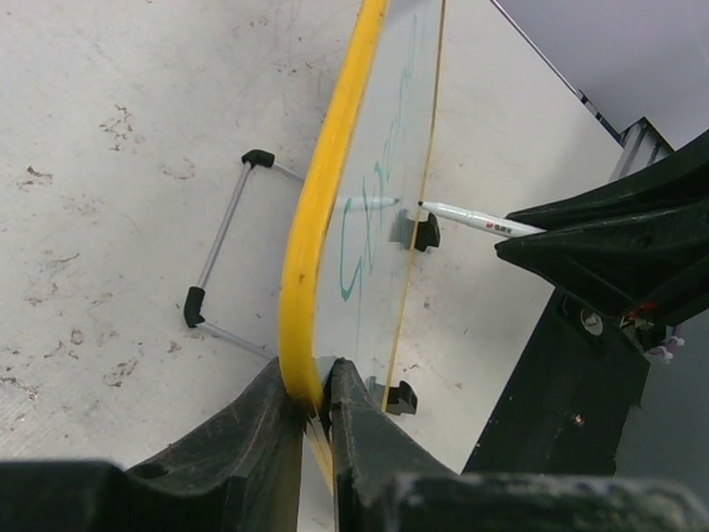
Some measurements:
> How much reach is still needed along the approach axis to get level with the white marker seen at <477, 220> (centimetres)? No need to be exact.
17 cm
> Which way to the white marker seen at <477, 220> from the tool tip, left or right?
right
